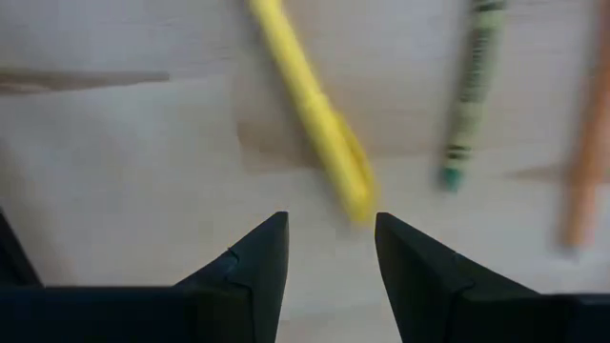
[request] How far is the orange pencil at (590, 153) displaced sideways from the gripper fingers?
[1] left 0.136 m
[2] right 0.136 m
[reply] [2]
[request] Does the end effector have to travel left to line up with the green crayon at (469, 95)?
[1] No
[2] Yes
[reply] [1]
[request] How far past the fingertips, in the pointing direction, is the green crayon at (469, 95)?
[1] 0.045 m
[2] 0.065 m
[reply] [1]
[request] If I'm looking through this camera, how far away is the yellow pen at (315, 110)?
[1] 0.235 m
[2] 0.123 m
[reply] [2]
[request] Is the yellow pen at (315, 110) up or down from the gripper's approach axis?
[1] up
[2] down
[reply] [1]
